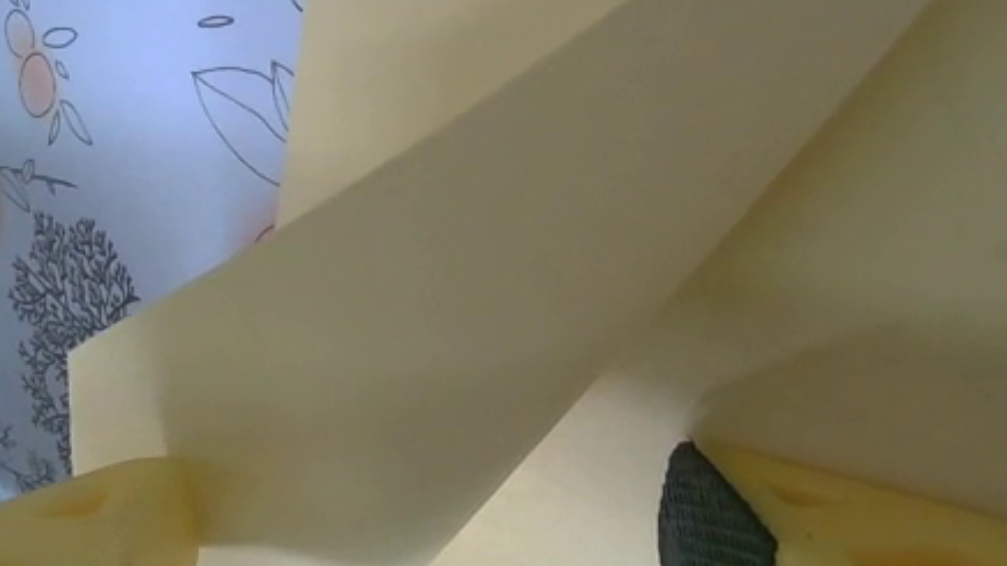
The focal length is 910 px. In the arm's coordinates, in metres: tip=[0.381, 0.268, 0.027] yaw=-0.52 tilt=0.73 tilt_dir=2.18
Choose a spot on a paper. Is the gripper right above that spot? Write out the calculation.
Paper: pixel (347, 382)
Spot straight below the gripper: (447, 488)
Error right in the picture ~ -0.007 m
Error up in the picture ~ 0.012 m
Picture right, in the arm's axes = (cos(yaw), sin(yaw)) = (cos(-0.52), sin(-0.52)) = (0.868, -0.497)
Picture up, in the arm's axes = (-sin(yaw), cos(yaw)) = (0.497, 0.868)
Move = error right * picture right + error up * picture up = -0.007 * (0.868, -0.497) + 0.012 * (0.497, 0.868) = (0.000, 0.014) m
New position = tip + move = (0.381, 0.268) + (0.000, 0.014) = (0.381, 0.282) m
Length of the move = sqrt(0.000**2 + 0.014**2) = 0.014 m
Lined up (within 0.02 m)? 0.014 < 0.02, so yes
